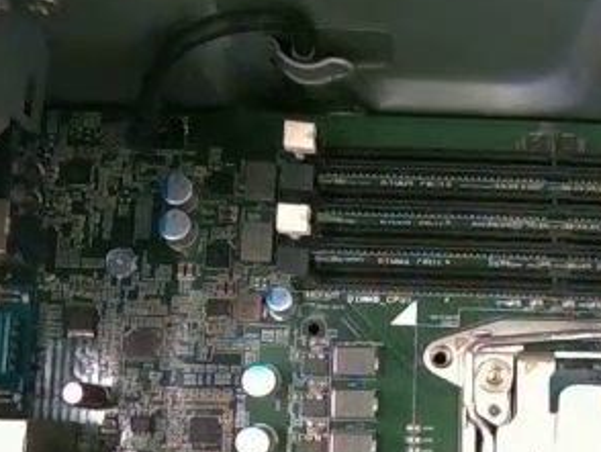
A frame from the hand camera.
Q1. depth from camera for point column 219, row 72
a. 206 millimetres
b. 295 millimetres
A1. a

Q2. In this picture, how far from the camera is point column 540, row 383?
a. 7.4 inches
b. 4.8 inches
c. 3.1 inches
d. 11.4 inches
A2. a

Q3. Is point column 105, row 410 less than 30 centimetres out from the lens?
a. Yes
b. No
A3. a

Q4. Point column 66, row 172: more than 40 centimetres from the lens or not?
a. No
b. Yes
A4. a

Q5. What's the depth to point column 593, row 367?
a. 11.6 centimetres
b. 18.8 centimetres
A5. b

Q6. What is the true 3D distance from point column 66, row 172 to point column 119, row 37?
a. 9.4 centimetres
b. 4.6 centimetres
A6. b

